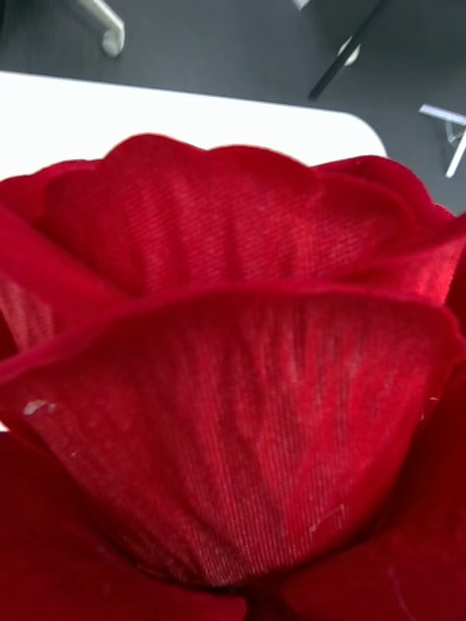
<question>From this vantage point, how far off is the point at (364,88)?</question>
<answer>1.52m</answer>
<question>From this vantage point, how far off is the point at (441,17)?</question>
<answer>1.82m</answer>
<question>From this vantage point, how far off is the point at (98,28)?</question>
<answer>1.13m</answer>
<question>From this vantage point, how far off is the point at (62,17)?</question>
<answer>1.09m</answer>
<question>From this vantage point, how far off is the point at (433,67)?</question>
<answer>1.72m</answer>
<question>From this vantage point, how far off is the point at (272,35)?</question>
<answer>1.40m</answer>
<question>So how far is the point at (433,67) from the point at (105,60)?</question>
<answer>1.48m</answer>
